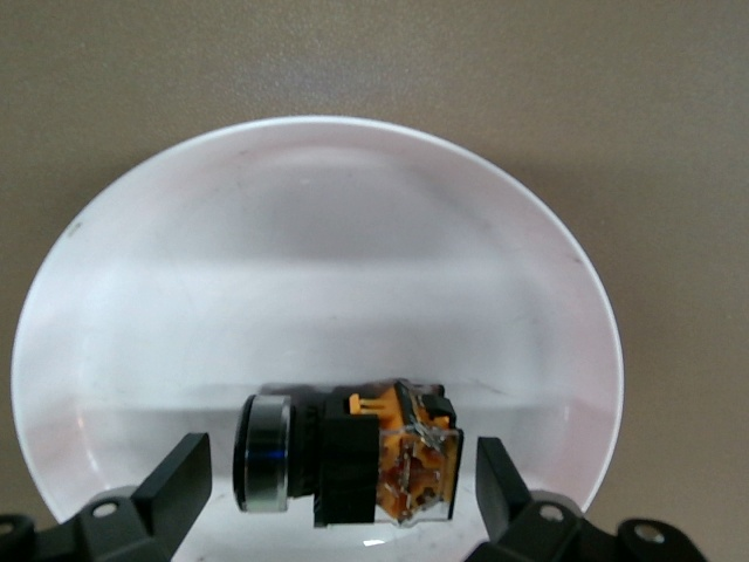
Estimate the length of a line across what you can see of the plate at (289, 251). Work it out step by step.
Real size ≈ 17.2 cm
Opposite edges: (15, 339), (618, 339)
Size in pixels = 618 - 15 = 603 px
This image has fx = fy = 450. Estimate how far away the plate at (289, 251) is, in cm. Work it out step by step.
Distance = focal length * real size / size in pixels = 450 * 17.2 / 603 = 12.8 cm
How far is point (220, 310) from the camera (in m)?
0.144
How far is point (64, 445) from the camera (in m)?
0.143
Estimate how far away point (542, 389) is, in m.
0.156
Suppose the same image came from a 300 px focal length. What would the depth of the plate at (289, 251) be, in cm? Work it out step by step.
Distance = focal length * real size / size in pixels = 300 * 17.2 / 603 = 8.6 cm
